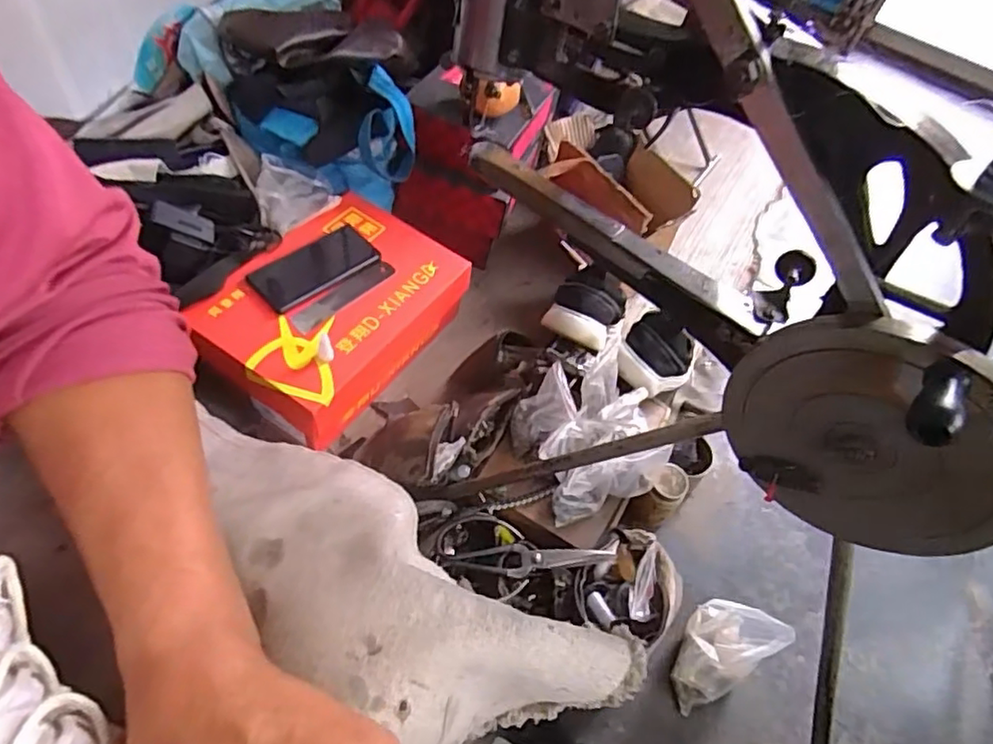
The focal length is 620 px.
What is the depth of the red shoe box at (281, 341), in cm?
80.9
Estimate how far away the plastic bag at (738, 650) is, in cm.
66.3
